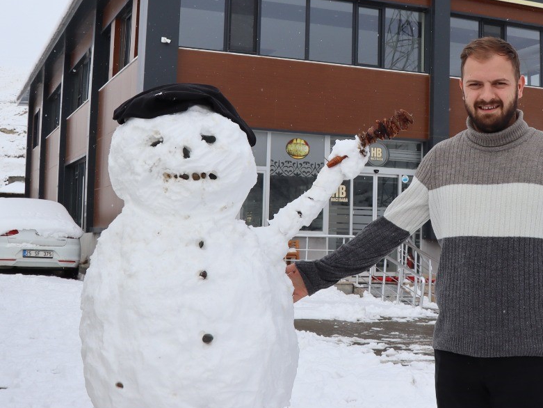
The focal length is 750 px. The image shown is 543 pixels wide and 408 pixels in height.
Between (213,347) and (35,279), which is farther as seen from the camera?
(35,279)

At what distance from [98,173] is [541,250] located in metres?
15.2

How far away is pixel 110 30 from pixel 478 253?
51.1 feet

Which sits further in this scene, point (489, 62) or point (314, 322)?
point (314, 322)

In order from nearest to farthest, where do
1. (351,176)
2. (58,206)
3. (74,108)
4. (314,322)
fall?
(351,176) < (314,322) < (58,206) < (74,108)

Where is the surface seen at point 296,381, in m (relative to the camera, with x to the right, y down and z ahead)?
(0.20, 1.38, 5.94)

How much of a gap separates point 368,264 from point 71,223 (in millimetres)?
10831

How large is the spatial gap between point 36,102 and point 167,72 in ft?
54.9

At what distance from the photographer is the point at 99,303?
233cm

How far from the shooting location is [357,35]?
14628 millimetres

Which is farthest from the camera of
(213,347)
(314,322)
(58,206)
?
(58,206)

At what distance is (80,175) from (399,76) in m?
9.19

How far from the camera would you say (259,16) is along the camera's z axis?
14034mm

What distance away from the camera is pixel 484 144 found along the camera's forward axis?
255 cm

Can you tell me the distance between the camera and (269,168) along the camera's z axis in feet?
45.9

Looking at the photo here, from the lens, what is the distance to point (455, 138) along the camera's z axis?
108 inches

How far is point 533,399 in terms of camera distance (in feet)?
7.65

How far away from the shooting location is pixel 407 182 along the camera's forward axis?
1467 cm

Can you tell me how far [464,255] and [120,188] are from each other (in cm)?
115

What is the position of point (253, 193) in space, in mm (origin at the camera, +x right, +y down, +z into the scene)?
(-314, -204, 13977)

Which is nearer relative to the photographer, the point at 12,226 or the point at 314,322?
the point at 314,322

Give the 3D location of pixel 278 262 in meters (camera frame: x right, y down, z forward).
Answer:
(0.03, 0.19, 2.49)

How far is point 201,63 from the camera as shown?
1368 cm
